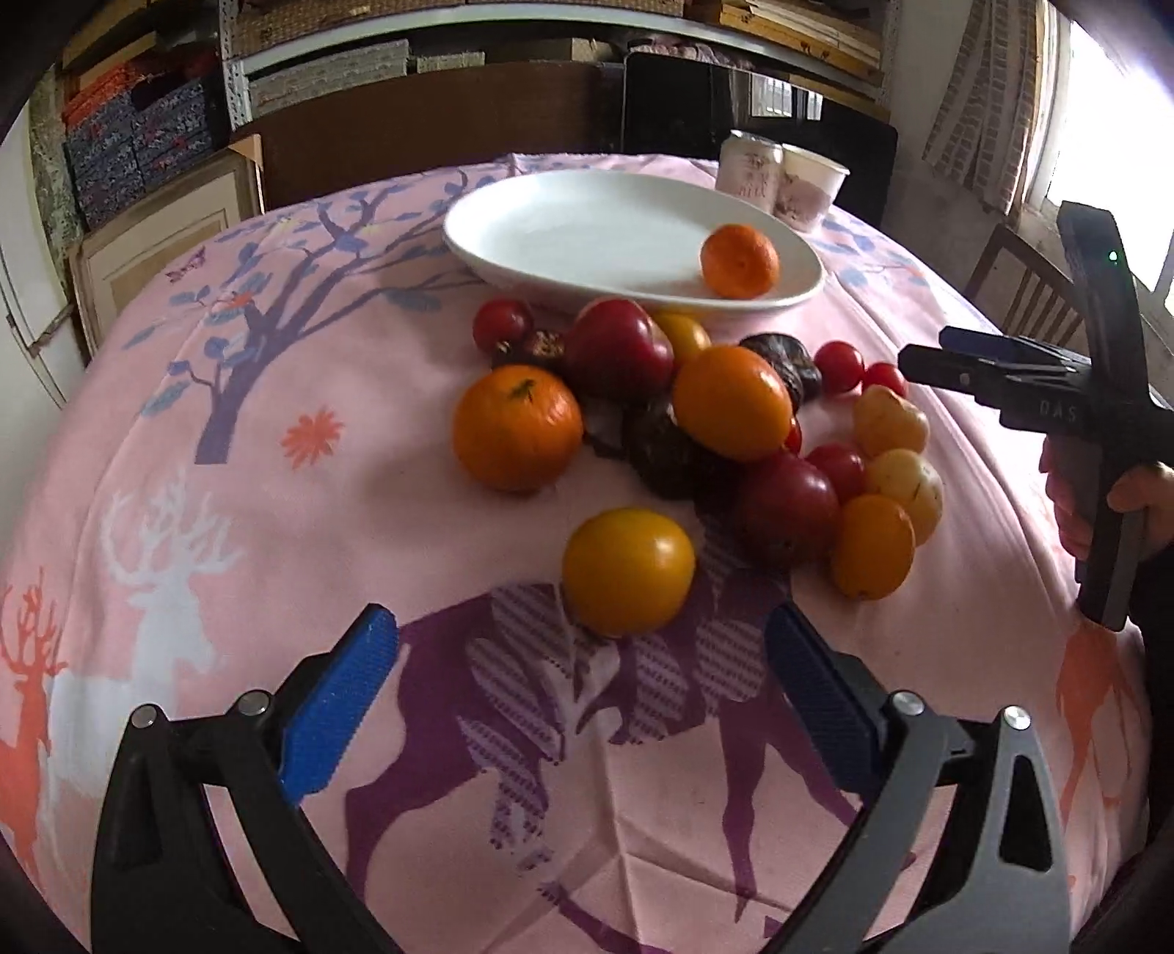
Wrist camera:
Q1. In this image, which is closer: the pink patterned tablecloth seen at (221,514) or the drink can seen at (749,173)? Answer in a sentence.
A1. Between the pink patterned tablecloth seen at (221,514) and the drink can seen at (749,173), the one more in the foreground is the pink patterned tablecloth.

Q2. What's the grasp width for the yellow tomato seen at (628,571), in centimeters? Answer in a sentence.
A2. Measured across, the yellow tomato seen at (628,571) comes to 3.8 centimeters.

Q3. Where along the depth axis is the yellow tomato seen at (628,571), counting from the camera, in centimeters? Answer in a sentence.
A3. The estimated depth of the yellow tomato seen at (628,571) from the camera is 11.5 centimeters.

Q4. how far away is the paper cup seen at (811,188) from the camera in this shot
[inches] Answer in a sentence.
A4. The paper cup seen at (811,188) has a depth from the camera of 13.0 inches.

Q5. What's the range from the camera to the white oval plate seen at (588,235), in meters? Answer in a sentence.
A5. In this image, the depth of the white oval plate seen at (588,235) is roughly 0.303 meters.

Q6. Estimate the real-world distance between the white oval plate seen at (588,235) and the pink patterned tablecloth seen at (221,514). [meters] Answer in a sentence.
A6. The estimated distance from the pink patterned tablecloth seen at (221,514) to the white oval plate seen at (588,235) is 0.299 meters.

